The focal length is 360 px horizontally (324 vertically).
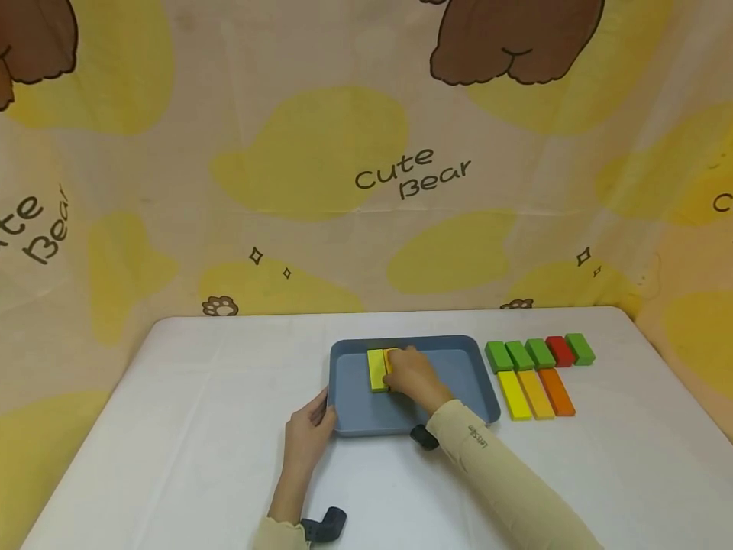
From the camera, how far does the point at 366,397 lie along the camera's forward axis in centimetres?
61.9

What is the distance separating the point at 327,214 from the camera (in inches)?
24.32

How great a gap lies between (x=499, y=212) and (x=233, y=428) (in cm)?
59.8

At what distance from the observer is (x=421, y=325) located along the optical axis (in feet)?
2.432

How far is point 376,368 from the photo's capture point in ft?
2.138

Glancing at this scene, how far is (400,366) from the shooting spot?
55.7 cm

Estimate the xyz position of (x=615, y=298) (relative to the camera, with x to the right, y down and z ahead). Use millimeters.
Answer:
(541, 57, 775)

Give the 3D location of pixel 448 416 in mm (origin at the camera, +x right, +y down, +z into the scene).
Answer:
(106, 204, 467)

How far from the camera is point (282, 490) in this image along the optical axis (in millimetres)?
470

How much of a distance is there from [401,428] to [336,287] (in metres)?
0.312

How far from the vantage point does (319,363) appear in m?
0.675

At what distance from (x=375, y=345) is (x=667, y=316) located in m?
0.545

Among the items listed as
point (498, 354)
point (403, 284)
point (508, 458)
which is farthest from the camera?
point (403, 284)

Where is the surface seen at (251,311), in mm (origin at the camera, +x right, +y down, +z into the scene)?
(-247, 88, 781)

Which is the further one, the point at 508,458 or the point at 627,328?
the point at 627,328

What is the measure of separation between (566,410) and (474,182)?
442mm

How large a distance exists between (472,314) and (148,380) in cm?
64.3

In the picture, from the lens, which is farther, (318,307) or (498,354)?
(318,307)

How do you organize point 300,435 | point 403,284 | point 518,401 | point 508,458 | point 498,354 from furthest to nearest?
point 403,284 > point 498,354 > point 518,401 > point 300,435 > point 508,458

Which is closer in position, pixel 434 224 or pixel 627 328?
pixel 434 224

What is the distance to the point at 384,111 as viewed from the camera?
19.85 inches

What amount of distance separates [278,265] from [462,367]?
1.332 ft

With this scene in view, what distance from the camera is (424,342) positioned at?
716 millimetres
